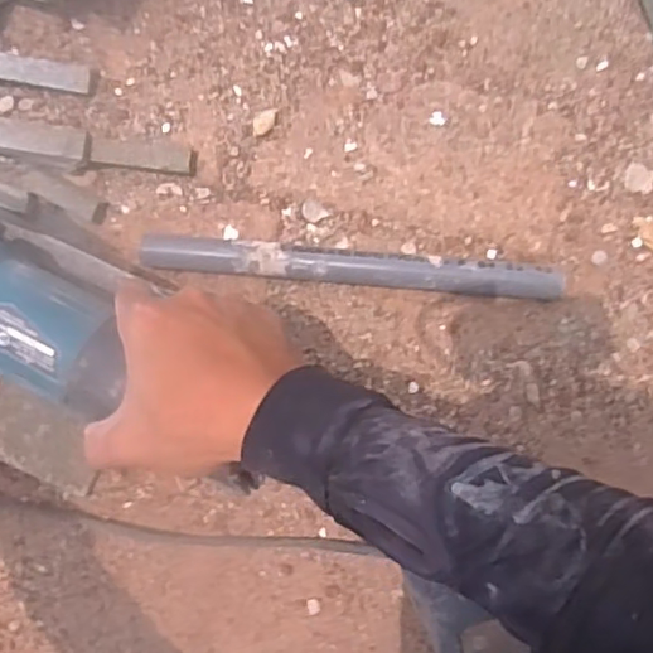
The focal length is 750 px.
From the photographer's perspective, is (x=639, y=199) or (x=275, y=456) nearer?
(x=275, y=456)

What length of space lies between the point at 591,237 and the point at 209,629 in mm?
371

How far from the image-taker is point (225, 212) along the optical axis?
503mm

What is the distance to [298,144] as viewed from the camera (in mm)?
496

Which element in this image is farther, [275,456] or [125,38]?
[125,38]

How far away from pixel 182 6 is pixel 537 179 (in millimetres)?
260

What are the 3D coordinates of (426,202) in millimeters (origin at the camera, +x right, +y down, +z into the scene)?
(66, -81, 489)

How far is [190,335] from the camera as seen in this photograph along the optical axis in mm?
335

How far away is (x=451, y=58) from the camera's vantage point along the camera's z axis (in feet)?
1.60

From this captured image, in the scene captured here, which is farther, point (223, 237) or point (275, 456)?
point (223, 237)

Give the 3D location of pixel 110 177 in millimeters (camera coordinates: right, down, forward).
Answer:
(-145, -100, 506)

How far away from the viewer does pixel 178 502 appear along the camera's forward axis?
1.696 feet

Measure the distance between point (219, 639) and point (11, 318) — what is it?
27.7 cm

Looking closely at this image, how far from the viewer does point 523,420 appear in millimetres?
491

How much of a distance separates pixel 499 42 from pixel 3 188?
340 mm

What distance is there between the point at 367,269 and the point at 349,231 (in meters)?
0.04

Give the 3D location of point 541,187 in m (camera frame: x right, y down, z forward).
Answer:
(0.140, -0.090, 0.484)

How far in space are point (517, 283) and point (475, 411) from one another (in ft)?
0.30

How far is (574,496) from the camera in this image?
0.28 meters

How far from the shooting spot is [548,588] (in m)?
0.27

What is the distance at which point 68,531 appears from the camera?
0.52 meters
